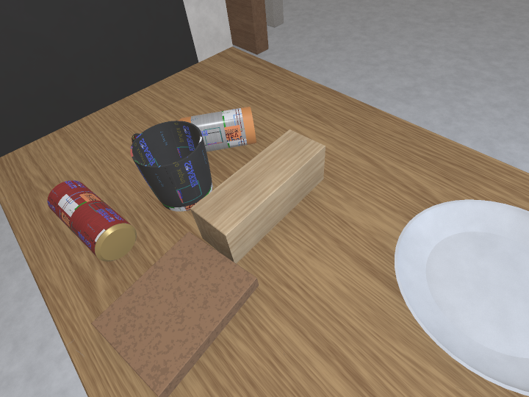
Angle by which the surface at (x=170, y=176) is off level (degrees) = 88 degrees
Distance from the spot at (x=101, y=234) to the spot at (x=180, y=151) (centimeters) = 16.5cm
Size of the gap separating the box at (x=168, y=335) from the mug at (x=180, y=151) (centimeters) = 5.0cm
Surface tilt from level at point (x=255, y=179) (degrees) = 0 degrees
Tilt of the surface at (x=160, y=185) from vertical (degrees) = 3 degrees
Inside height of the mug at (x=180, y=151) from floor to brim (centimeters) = 8.5cm
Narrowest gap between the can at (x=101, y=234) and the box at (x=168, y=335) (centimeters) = 5.2cm
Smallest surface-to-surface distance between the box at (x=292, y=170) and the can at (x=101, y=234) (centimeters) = 8.0cm
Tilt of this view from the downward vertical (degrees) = 41 degrees
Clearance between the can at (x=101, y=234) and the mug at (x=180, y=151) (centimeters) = 5.1cm
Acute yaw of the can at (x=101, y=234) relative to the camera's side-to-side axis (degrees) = 40 degrees
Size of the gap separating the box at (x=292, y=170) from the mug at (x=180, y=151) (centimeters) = 4.1cm
